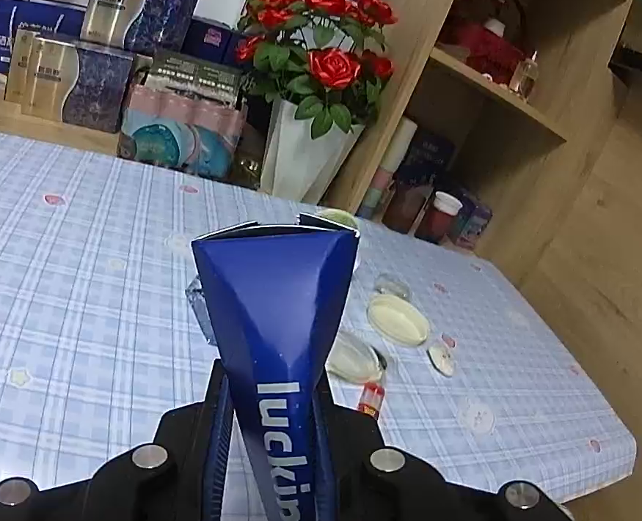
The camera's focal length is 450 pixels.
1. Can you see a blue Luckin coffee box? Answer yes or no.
Yes
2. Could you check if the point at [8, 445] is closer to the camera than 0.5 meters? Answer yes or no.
Yes
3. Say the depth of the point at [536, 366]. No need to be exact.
0.67 meters
